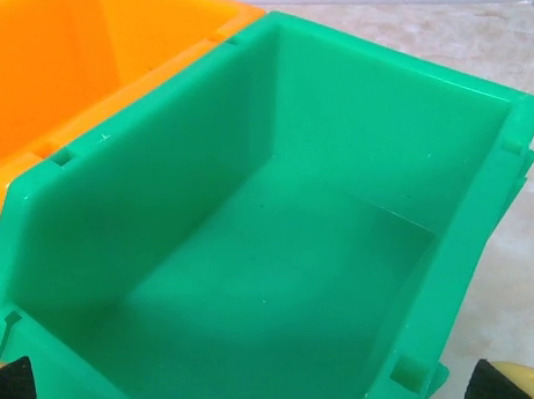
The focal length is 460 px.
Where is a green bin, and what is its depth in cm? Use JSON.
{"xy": [228, 278], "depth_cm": 20.4}
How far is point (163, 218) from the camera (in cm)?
19.3
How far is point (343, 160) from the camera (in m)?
0.226
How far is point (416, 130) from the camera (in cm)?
19.1
